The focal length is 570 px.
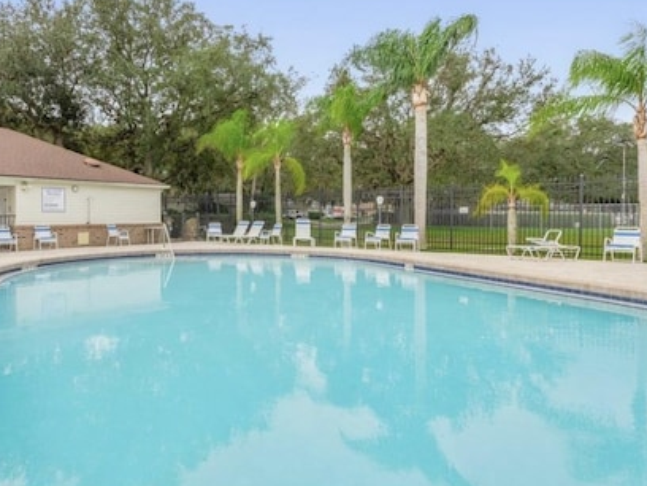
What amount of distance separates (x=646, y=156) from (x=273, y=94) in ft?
50.7

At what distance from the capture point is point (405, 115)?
27292 millimetres

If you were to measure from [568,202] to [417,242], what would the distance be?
4341mm

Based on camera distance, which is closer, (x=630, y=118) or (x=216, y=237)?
(x=630, y=118)

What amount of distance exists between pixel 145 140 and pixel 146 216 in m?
4.36

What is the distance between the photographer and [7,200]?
17861 mm

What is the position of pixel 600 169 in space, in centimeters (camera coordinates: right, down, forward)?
(1900, -517, 4188)

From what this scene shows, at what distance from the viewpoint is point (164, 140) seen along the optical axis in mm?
24570

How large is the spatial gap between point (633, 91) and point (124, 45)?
63.4ft

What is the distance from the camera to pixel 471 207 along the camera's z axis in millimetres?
18304

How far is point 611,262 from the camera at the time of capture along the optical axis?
14864mm

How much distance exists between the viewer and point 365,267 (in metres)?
15.6

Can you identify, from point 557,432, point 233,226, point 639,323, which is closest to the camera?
point 557,432

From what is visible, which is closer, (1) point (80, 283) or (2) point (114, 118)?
(1) point (80, 283)

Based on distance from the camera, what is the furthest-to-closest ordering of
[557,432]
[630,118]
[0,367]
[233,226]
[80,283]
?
[233,226] → [630,118] → [80,283] → [0,367] → [557,432]

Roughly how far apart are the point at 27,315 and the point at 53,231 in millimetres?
10846

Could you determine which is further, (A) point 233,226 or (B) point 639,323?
(A) point 233,226

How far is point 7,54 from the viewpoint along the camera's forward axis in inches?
845

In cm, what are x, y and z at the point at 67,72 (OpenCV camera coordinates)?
(-1123, -749, 2349)

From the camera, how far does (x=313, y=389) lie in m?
5.37

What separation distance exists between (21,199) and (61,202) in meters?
1.43

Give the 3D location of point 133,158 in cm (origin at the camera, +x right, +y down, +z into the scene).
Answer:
(-929, -415, 2676)

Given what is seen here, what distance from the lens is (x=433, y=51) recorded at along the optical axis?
17197 mm
